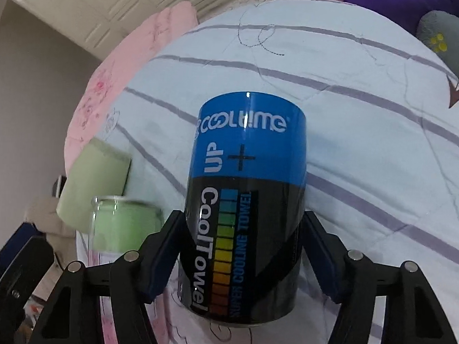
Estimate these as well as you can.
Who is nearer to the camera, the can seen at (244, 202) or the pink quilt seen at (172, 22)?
The can sits closer.
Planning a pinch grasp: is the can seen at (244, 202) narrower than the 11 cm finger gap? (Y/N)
Y
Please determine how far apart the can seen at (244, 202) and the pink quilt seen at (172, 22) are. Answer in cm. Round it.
I get 121 cm.
